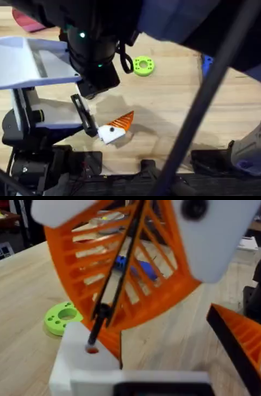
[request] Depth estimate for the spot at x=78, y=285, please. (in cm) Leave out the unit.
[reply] 12.7
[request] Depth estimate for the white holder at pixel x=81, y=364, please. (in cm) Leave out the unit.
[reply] 11.4
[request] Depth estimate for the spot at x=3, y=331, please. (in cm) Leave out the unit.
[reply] 36.9
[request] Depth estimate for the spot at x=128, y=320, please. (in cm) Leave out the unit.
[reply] 12.7
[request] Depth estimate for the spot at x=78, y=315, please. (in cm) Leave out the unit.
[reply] 39.2
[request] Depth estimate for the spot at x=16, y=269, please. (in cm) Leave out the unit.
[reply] 56.3
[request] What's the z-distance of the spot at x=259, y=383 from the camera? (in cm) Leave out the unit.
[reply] 13.2
